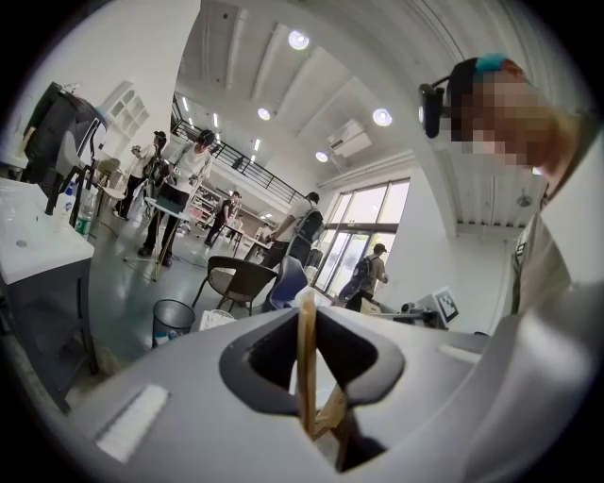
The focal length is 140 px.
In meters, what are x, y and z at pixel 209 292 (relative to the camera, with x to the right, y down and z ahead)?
(-1.066, 0.591, 1.374)

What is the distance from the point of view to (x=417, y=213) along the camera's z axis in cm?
268.6

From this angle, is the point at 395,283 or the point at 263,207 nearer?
the point at 395,283

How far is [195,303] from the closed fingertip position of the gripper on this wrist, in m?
1.485

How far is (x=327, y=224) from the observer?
597.5cm

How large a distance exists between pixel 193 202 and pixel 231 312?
16.157ft

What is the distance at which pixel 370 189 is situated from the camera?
15.617 ft

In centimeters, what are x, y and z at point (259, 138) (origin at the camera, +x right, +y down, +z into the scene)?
(-186.7, -425.3, 502.3)

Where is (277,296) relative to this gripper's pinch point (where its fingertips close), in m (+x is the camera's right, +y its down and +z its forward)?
(-0.220, 0.404, 0.989)

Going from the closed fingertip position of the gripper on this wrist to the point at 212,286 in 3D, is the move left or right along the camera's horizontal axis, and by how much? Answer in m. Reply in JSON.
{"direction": "left", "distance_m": 0.651}

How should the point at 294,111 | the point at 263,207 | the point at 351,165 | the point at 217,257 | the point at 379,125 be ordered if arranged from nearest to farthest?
the point at 217,257, the point at 379,125, the point at 294,111, the point at 351,165, the point at 263,207

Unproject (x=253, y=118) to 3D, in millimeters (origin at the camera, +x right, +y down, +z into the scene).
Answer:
(-2078, -5020, 4600)

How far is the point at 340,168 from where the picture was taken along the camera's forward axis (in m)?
5.406

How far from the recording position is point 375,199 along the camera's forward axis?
14.331 feet

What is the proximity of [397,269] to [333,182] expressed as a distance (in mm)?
4577

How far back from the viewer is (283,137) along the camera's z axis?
5.239 m

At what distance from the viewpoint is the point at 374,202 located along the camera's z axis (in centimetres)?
435.0

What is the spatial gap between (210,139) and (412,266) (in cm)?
376.3

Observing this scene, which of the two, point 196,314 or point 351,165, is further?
point 351,165

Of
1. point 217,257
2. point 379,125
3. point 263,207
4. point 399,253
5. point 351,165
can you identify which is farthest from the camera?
point 263,207

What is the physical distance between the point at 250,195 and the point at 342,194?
394.1 cm

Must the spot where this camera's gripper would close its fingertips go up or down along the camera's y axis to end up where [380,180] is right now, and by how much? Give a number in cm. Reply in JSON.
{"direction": "up", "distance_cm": 208.2}

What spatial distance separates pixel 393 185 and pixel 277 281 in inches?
184.89

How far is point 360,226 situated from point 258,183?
4.090 metres

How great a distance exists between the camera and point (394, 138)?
11.032 feet

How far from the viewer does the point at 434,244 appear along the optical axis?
7.052ft

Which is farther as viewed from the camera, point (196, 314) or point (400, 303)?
point (400, 303)
